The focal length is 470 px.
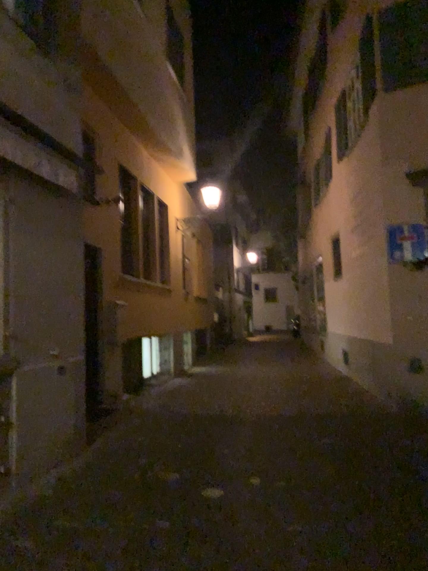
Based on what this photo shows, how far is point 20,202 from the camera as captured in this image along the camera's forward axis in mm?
4195

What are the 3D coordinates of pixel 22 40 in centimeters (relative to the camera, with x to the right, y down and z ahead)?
(-176, -221, 433)

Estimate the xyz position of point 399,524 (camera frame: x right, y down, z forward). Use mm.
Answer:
(1284, 1690, 3234)

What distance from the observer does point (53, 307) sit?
15.4ft

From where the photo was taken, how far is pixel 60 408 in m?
4.64

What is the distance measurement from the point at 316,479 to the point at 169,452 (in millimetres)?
1561

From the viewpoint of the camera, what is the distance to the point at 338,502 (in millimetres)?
3604

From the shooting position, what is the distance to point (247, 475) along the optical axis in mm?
4211

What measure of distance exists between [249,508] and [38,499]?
5.39 ft

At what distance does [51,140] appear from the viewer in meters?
4.45

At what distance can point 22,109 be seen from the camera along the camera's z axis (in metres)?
4.29

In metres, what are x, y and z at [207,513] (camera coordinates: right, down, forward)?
(-0.04, 1.73, 3.48)

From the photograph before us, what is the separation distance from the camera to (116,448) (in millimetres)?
4945

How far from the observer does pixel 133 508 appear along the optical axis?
3.53 meters
